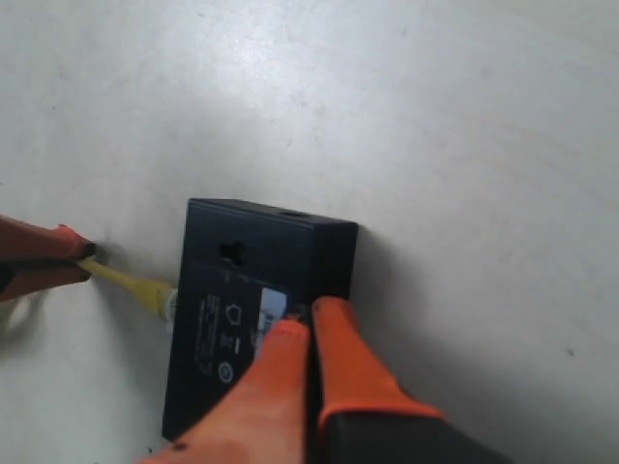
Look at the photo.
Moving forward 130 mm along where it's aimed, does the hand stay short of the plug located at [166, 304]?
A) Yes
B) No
B)
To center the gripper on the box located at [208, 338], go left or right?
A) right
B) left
B)
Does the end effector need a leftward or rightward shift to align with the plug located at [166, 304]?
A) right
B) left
B)
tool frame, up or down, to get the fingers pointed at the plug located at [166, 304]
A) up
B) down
B)
